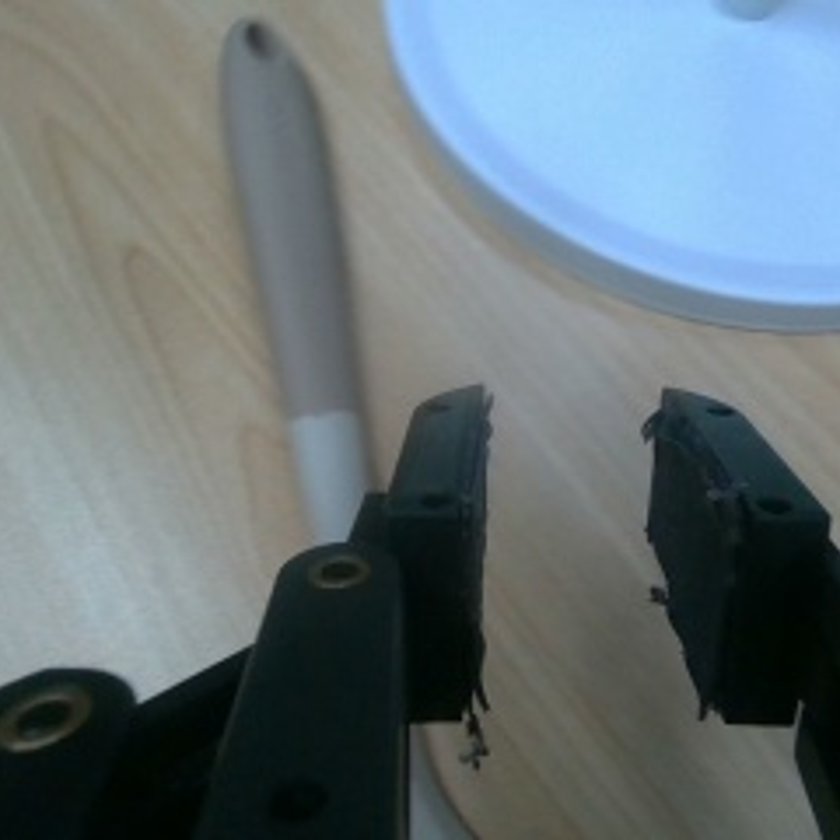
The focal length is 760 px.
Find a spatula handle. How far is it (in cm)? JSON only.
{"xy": [281, 225], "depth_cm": 18.6}
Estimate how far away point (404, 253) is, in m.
0.193
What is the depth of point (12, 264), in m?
0.185
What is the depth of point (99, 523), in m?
0.162
